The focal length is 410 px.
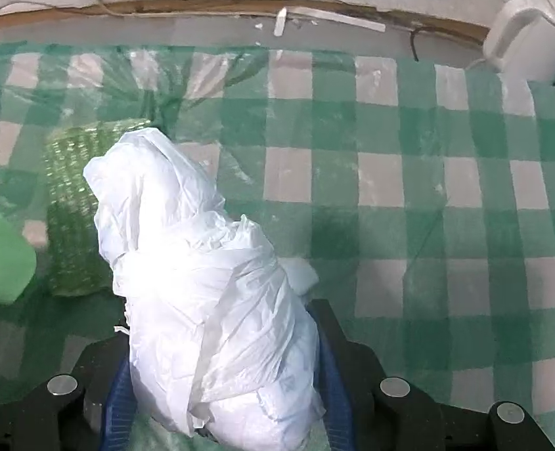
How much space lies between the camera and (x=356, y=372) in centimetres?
8.5

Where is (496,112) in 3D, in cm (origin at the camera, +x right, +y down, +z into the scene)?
(16.2, -7.9, 25.6)

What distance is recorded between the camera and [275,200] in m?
0.245

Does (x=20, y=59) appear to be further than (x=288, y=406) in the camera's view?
Yes

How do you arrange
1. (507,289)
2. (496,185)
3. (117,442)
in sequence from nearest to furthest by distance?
(117,442) → (507,289) → (496,185)

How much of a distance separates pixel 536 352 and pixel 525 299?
0.117 feet

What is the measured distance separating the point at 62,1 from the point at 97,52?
752mm

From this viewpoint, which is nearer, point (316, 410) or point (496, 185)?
point (316, 410)

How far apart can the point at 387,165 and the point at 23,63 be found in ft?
0.931

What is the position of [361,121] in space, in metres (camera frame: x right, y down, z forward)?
(0.056, -0.067, 0.256)

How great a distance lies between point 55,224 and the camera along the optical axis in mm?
217

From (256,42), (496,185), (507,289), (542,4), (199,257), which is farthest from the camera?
(256,42)

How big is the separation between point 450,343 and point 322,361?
0.158 meters

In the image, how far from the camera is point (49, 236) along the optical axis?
21.4cm

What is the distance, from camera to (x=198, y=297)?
87 mm

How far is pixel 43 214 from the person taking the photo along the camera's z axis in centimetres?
23.0

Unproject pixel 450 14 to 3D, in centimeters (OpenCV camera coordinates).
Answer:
(38.1, -43.7, 72.3)

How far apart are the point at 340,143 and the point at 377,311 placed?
0.350 ft

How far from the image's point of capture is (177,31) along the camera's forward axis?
0.778 m

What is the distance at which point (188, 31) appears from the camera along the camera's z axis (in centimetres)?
77.7

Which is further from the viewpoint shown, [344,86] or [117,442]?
[344,86]

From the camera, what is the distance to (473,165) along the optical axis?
25.2cm
